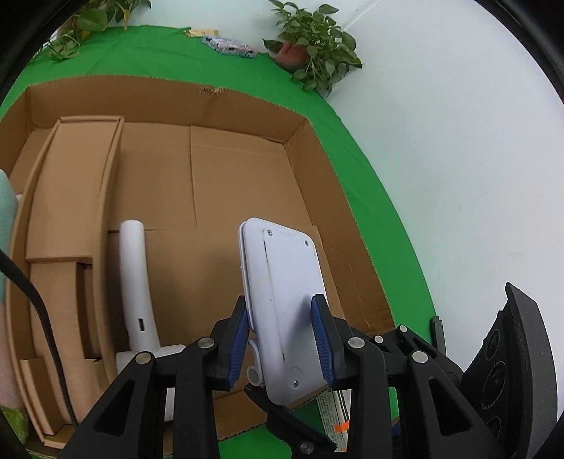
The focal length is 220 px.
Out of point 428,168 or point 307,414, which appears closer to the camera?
point 307,414

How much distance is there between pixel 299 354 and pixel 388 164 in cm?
82.4

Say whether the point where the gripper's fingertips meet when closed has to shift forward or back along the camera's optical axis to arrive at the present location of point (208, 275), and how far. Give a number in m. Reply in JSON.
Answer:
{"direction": "forward", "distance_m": 0.099}

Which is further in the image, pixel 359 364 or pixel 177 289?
pixel 177 289

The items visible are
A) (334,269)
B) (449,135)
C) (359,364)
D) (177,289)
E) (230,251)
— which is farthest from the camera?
(449,135)

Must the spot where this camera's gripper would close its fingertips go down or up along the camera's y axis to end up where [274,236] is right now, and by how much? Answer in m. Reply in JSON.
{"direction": "up", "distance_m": 0.041}

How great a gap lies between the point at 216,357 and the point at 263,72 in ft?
2.908

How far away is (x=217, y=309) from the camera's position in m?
0.219

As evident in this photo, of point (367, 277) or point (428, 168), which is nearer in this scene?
point (367, 277)

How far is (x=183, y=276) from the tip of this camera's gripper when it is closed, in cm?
13.3

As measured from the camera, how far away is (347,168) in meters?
0.598

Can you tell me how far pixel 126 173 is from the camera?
0.687 feet

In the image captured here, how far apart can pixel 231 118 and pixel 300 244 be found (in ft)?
0.925

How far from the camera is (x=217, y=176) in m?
0.288

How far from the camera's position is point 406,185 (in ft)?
2.260

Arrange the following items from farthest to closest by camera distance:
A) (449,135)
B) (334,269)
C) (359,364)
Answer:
(449,135), (334,269), (359,364)

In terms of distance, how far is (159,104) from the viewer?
23.1 cm

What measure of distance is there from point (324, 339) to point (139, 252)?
0.169 meters

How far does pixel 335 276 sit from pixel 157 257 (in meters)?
0.256

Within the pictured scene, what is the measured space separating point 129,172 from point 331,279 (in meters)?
0.332

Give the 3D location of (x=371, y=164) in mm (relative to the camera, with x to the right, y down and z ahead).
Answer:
(351, -327, 780)

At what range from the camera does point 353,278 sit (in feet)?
1.032

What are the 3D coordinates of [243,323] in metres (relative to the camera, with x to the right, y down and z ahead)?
(-0.019, 0.037, 0.098)

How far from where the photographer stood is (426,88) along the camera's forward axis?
52.5 centimetres

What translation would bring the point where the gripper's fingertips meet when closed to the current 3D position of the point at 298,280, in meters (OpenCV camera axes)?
(0.009, -0.013, 0.004)

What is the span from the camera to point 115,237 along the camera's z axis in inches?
7.01

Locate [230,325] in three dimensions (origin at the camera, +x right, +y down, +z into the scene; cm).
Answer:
(-2.3, 3.5, 9.0)
